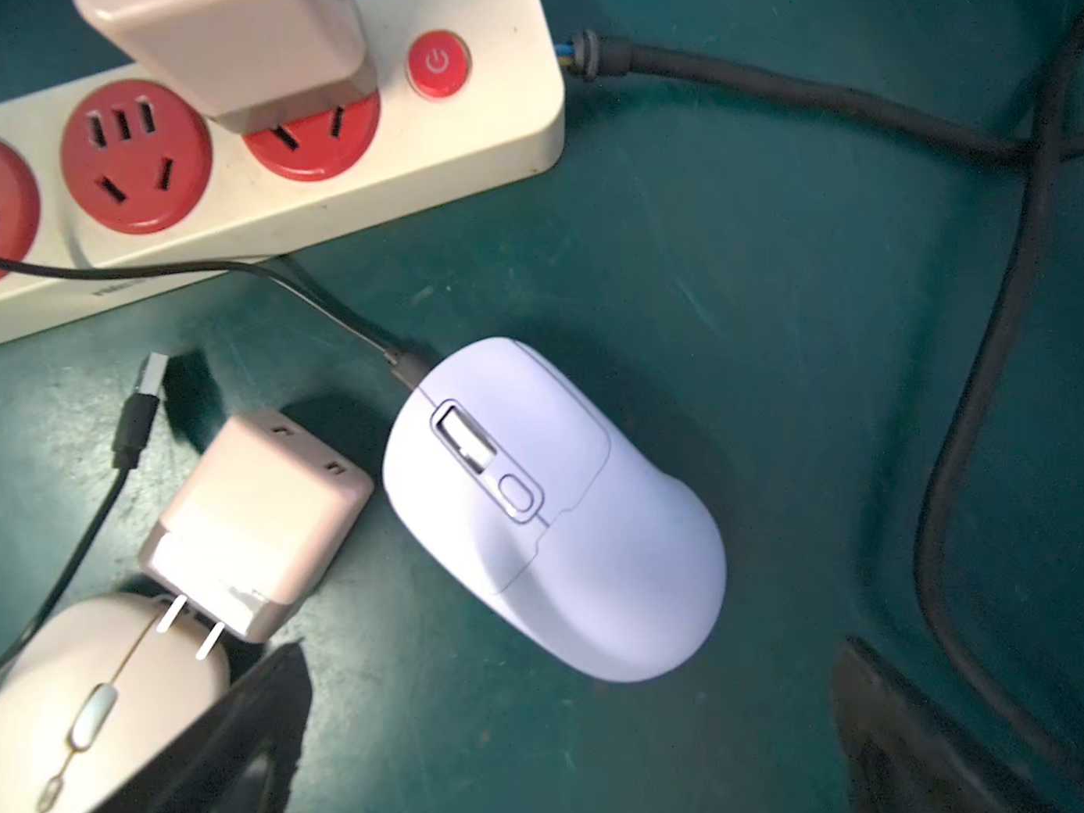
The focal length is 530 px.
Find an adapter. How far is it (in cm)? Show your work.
Location: (248, 535)
Endpoints: (189, 477), (323, 570)
Size in the image = √((323 - 189)² + (570 - 477)²) = 163 px
Physical size ≈ 4.2 cm
Distance = focal length × physical size / size in the image = 530 × 4.2 / 163 = 13.7 cm
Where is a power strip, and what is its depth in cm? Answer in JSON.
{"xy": [456, 145], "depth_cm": 14.7}
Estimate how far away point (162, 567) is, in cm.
13.7
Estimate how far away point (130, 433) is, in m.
0.15
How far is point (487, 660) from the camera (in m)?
0.17
